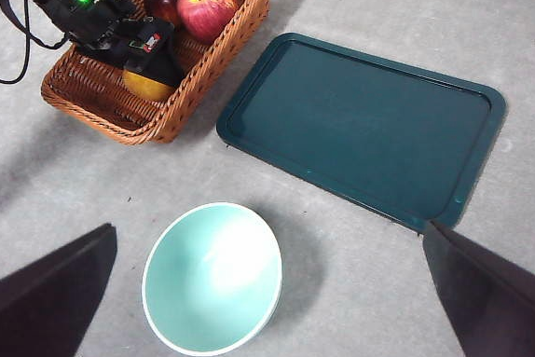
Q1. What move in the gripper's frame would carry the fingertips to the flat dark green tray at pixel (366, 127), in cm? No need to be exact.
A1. 10 to the right, then 8 down, then 30 forward

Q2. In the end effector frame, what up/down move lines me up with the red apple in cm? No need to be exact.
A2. 3 up

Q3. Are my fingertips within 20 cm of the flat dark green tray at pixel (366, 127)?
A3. No.

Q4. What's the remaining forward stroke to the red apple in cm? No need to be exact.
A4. 40

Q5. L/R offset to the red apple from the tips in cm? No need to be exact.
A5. 7 to the left

